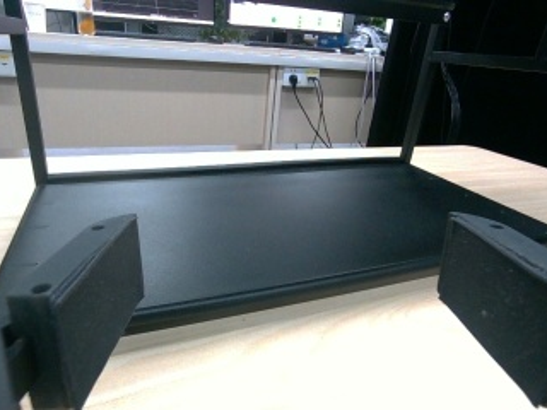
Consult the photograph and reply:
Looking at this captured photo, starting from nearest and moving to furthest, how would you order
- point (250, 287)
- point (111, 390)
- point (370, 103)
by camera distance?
1. point (111, 390)
2. point (250, 287)
3. point (370, 103)

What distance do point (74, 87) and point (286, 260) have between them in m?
1.28

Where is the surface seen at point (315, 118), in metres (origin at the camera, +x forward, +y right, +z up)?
(1.590, 0.177, 0.368)

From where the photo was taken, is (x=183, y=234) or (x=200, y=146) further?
(x=200, y=146)

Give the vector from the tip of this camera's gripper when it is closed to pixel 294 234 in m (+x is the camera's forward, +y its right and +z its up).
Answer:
(0.118, 0.007, -0.011)

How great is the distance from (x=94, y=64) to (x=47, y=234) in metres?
1.20

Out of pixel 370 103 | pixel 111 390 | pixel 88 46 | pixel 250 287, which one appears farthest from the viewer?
pixel 370 103

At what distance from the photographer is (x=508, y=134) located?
1.05 meters

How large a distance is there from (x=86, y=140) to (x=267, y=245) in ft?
4.25

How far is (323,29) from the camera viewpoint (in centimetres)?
169.0

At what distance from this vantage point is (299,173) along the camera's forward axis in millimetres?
338

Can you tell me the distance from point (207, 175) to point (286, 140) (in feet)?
4.27

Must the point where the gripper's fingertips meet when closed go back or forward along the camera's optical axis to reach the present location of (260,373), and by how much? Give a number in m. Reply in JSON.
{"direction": "forward", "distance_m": 0.029}

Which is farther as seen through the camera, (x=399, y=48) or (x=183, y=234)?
(x=399, y=48)

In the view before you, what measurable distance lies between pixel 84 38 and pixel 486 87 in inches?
50.01

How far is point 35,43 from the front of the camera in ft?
3.56

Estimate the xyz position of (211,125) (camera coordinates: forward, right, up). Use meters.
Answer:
(1.434, -0.243, 0.308)

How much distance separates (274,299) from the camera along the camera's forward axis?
6.93 inches

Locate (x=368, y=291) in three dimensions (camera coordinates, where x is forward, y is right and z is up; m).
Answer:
(0.196, 0.049, -0.045)

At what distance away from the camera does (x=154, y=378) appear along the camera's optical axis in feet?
0.45

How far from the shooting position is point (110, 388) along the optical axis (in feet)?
0.43

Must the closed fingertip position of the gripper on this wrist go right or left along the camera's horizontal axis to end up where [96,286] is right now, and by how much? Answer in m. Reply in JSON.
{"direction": "left", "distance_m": 0.033}

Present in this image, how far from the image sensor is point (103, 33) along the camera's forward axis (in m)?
1.48

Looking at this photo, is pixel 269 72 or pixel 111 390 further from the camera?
pixel 269 72

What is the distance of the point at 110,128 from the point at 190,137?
28.9 cm

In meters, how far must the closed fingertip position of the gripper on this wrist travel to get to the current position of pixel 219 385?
0.07

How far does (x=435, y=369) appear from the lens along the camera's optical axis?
0.15 metres
